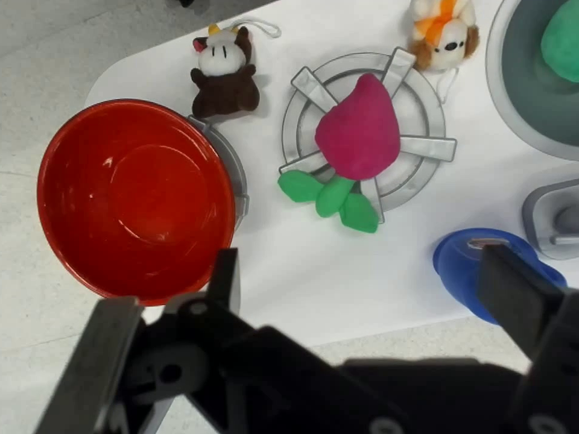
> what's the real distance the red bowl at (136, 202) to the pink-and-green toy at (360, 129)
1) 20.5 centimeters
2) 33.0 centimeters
1) 20.5 centimeters
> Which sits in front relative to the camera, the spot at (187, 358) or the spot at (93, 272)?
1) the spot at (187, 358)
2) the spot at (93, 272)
1) the spot at (187, 358)
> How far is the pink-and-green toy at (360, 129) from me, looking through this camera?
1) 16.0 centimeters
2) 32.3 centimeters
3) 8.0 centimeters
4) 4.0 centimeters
2) 32.3 centimeters
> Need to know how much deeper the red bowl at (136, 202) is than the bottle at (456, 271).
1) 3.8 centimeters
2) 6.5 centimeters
2) 6.5 centimeters
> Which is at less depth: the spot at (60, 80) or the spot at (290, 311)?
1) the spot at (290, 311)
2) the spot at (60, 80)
1) the spot at (290, 311)
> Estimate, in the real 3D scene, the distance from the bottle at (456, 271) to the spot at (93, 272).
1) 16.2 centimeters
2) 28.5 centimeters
2) 28.5 centimeters
